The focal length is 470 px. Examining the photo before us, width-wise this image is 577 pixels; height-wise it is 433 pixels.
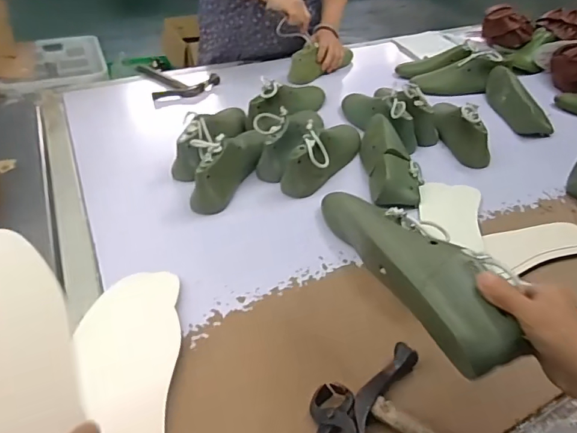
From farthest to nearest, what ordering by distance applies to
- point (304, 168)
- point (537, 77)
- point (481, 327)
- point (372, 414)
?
point (537, 77) → point (304, 168) → point (372, 414) → point (481, 327)

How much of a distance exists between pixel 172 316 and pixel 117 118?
629 millimetres

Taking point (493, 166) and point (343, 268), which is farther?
point (493, 166)

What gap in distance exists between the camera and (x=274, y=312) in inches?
24.13

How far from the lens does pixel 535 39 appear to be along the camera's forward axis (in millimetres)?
1348

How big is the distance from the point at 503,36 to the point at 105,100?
1169mm

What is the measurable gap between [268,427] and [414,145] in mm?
606

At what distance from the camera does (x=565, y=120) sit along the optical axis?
1008mm

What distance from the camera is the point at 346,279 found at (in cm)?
64.7

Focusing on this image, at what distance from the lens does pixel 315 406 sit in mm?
490

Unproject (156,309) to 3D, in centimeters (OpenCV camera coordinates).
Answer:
(-15.5, 11.0, 59.8)

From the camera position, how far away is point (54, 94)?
118.8cm

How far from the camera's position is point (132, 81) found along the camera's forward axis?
1227mm

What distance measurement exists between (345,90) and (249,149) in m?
0.53

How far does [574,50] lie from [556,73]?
0.07 metres

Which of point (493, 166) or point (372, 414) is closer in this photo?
point (372, 414)

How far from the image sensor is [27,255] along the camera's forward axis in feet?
1.20

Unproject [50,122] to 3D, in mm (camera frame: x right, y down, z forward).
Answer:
(-507, -205, 1069)

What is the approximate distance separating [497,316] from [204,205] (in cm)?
50.5

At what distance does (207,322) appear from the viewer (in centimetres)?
60.7

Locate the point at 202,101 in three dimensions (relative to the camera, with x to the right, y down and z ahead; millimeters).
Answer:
(-210, -285, 1179)

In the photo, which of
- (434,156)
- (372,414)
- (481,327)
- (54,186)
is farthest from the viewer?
(434,156)

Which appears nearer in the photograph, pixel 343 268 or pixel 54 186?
pixel 343 268
